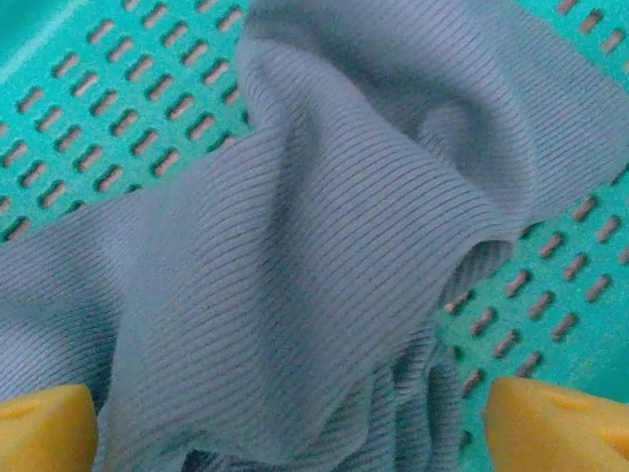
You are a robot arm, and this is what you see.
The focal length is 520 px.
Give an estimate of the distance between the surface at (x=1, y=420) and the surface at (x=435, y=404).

Estimated: 9.4 cm.

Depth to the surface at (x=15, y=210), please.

I'd say 14.7 cm.

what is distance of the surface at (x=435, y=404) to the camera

Approximately 13.0 cm.

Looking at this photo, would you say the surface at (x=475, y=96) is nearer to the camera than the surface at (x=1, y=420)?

nope

